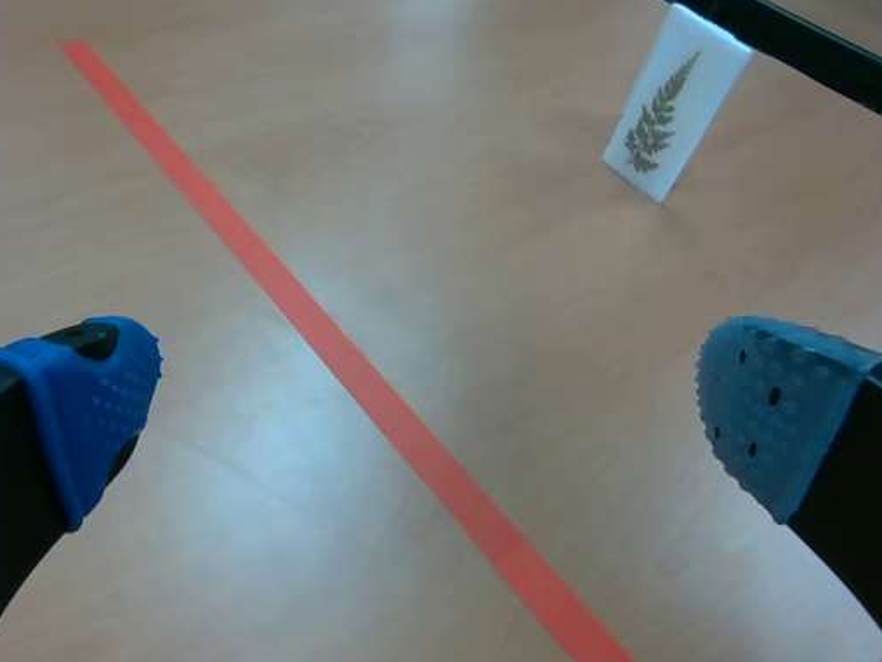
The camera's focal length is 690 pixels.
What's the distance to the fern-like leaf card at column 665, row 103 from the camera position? 0.451 metres.
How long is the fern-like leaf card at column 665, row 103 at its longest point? 0.110 metres.
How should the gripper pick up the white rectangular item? Grip it gently by its opposite edges so that it doesn't bend or get scratched.
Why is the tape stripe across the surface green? It's red, not green.
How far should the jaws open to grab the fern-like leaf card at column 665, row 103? 0.059 metres.
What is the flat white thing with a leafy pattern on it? It looks like a white card or flat rectangular piece with a fern-like leaf on it.
